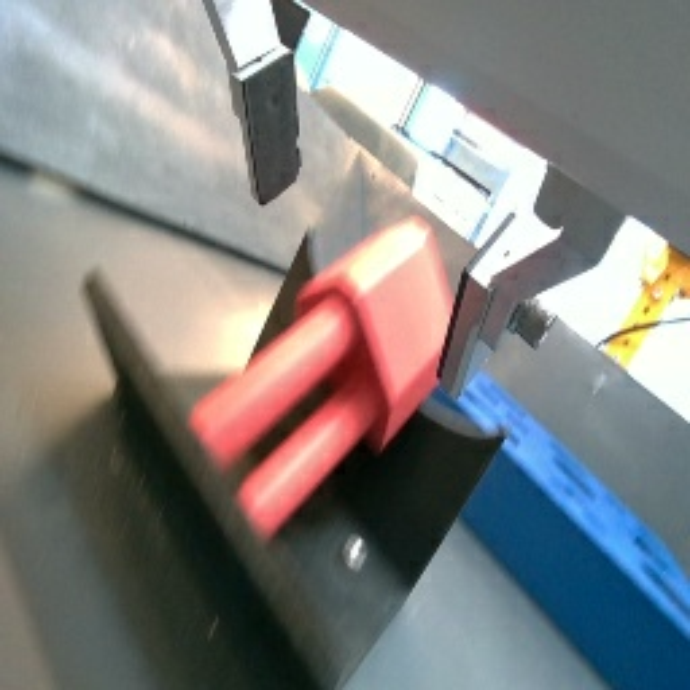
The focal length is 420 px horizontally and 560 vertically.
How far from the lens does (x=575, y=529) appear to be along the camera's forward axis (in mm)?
258

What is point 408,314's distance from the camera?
0.156 metres

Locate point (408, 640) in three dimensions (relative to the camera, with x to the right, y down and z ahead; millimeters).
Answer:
(29, 91, 171)

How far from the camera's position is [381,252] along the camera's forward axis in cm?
15.5

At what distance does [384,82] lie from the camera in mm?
2326

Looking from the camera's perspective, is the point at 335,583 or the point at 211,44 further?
the point at 211,44

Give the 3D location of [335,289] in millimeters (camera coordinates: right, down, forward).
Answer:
(-1, -15, 148)

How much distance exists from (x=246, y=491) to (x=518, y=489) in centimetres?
20.8

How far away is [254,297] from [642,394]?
18.76 inches

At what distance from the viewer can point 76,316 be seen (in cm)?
18.5

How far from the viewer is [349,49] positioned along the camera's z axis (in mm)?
2402

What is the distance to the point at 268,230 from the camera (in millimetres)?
446

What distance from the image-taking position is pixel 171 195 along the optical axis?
1.106 feet

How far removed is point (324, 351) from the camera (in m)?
0.139

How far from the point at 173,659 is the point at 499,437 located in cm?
12.7

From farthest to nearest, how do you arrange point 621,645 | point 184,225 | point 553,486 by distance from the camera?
point 184,225 → point 553,486 → point 621,645

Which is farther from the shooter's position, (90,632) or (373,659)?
(373,659)

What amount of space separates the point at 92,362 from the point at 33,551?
0.076 meters

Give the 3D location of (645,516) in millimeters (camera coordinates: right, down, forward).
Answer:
(359, 150, 484)

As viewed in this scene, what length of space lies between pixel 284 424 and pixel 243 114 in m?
0.112

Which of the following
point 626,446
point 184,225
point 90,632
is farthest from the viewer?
point 626,446

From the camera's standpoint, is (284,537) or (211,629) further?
(284,537)

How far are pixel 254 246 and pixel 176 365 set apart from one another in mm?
230
